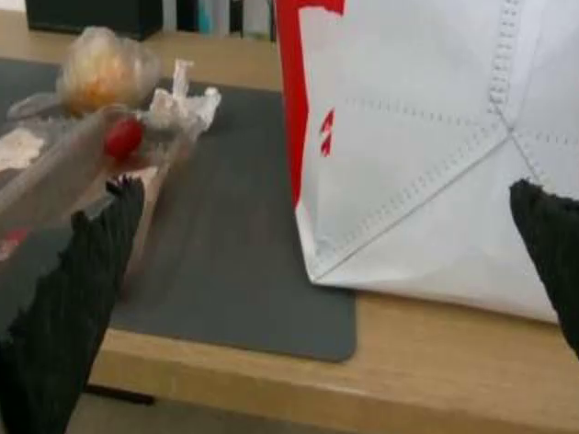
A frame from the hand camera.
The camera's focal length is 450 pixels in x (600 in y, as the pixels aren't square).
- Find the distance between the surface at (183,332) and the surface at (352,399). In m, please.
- 0.102 meters
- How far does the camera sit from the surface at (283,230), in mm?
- 354 millimeters
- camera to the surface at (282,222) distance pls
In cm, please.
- 36.1 centimeters
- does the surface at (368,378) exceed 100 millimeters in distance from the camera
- yes
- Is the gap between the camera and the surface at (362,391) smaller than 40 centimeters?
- yes
